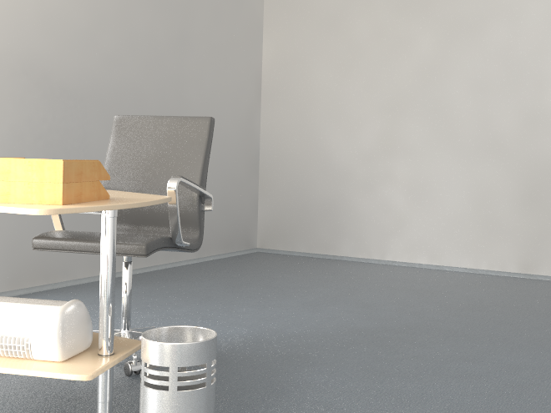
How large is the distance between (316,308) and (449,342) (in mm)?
977

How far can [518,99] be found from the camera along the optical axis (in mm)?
5620

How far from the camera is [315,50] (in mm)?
6505

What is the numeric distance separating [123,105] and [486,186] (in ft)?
9.33

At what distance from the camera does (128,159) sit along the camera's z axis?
11.1 ft

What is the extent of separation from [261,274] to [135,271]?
0.91 m

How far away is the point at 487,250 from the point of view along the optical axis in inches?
228

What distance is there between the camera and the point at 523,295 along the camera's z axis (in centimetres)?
486

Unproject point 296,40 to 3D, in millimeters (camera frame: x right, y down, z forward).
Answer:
(191, -1491, 6597)

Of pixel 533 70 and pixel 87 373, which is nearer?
pixel 87 373

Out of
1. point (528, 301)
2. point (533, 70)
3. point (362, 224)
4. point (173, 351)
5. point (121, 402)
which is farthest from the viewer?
point (362, 224)

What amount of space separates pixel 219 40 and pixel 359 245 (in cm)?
211

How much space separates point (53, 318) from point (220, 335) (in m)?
1.61

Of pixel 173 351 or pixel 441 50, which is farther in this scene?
pixel 441 50

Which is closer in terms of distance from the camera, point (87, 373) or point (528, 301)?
point (87, 373)

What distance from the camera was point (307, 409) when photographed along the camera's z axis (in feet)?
8.52

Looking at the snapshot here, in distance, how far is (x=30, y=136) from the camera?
15.1ft

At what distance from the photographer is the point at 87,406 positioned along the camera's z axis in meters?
2.61

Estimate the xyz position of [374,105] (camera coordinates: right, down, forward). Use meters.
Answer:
(0.84, -0.86, 6.24)

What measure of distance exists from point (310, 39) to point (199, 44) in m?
1.10

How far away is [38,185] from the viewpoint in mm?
1937

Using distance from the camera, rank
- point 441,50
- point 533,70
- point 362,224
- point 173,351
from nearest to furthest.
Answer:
point 173,351 < point 533,70 < point 441,50 < point 362,224

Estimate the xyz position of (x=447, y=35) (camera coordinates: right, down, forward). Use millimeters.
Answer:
(1392, -1389, 5887)
